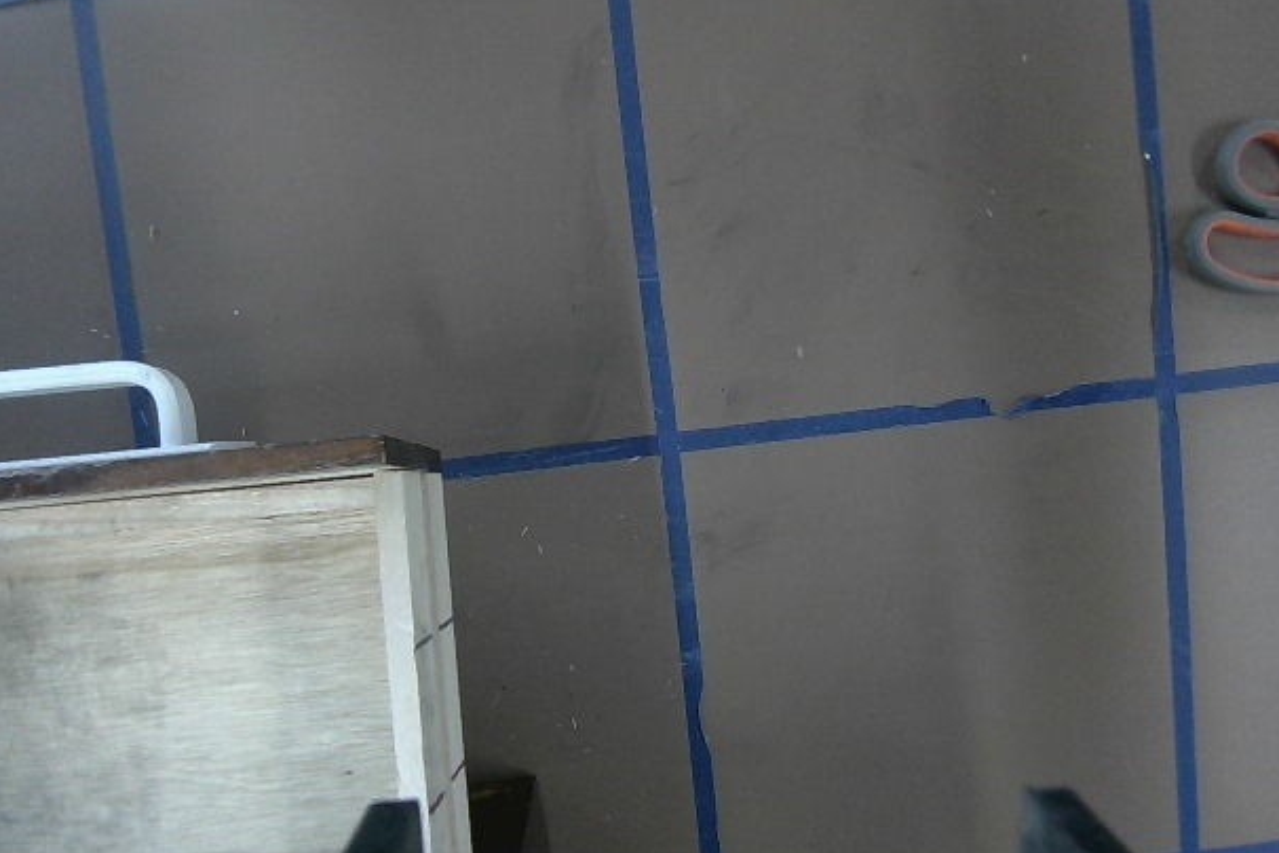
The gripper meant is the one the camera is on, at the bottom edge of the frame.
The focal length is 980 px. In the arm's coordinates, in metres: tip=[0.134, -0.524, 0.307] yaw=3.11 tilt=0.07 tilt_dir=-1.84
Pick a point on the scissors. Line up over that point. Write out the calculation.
Scissors: at (1273, 214)
Where the gripper would land: (662, 558)
Error right in the image ~ 0.284 m
Error up in the image ~ 0.155 m
Image right, in the arm's axes = (cos(yaw), sin(yaw)) = (cos(3.11), sin(3.11)) = (-1.000, 0.032)
Image up, in the arm's axes = (-sin(yaw), cos(yaw)) = (-0.032, -1.000)
Move = error right * image right + error up * image up = 0.284 * (-1.000, 0.032) + 0.155 * (-0.032, -1.000) = (-0.289, -0.146) m
Target = tip + move = (0.134, -0.524) + (-0.289, -0.146) = (-0.155, -0.670) m
Distance to move = sqrt((-0.289)**2 + (-0.146)**2) = 0.324 m
Lined up already (within 0.02 m)? 0.324 >= 0.02, so no
